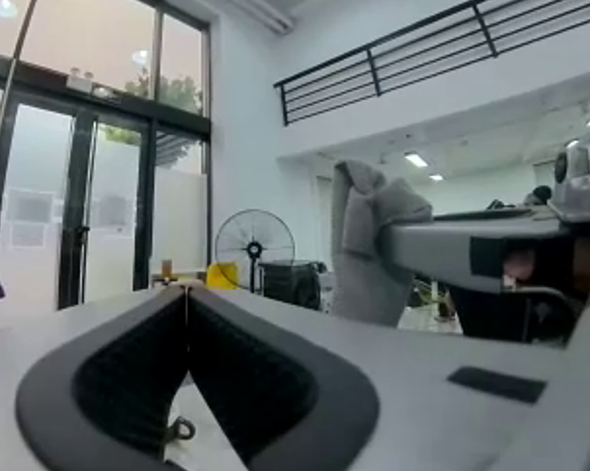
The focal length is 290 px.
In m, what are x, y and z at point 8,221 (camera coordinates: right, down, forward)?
(-2.369, 0.056, 1.790)

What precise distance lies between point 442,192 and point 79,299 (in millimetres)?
6706

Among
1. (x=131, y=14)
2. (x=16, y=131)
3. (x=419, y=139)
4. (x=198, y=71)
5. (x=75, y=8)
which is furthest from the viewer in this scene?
(x=419, y=139)

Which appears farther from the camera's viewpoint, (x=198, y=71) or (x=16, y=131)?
(x=198, y=71)

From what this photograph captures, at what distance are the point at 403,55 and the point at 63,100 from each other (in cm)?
415.9

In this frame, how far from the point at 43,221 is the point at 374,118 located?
4018mm

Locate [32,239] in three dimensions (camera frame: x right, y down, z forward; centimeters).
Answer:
(-223.5, 19.1, 198.0)

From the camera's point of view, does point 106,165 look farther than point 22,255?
Yes

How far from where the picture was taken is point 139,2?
272.2 centimetres

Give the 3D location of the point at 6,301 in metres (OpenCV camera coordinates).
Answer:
(-2.331, 0.779, 1.830)

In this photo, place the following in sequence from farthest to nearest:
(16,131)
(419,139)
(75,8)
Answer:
1. (419,139)
2. (75,8)
3. (16,131)

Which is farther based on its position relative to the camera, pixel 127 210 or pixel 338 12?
pixel 338 12

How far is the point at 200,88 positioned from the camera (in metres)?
3.651

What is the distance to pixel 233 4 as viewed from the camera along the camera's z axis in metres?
3.693

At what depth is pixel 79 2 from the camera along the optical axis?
2.020m

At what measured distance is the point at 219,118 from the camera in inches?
141.90

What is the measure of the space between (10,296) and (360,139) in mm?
4362

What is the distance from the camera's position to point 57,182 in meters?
2.133

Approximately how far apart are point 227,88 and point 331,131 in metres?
1.576

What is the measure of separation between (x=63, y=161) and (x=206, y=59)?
2688mm

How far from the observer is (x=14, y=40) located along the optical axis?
4.970 ft

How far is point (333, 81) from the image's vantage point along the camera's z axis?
4.133 meters

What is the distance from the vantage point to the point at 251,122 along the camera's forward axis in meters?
3.961
